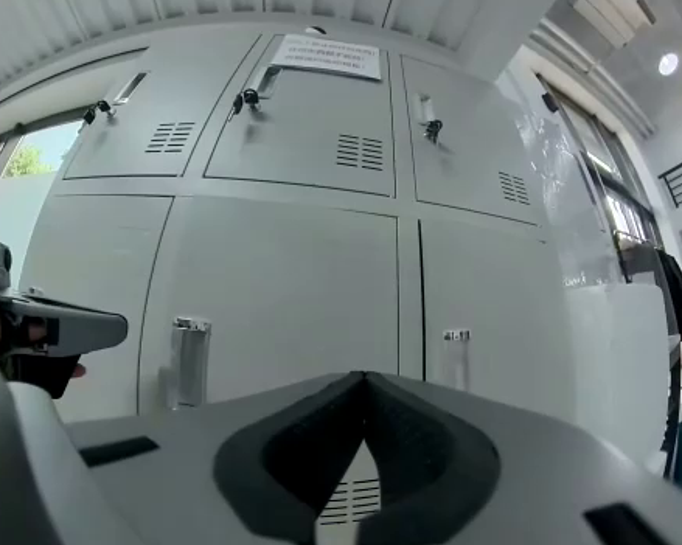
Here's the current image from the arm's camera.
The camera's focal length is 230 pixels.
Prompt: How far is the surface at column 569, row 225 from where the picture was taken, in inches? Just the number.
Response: 18.1

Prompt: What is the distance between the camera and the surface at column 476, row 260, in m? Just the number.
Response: 0.293

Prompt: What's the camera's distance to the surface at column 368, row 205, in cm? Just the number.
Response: 29.3

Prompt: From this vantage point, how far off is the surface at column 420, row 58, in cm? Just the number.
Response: 41.1

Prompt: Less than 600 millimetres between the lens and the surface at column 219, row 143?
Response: yep

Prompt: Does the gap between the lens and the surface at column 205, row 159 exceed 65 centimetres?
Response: nope

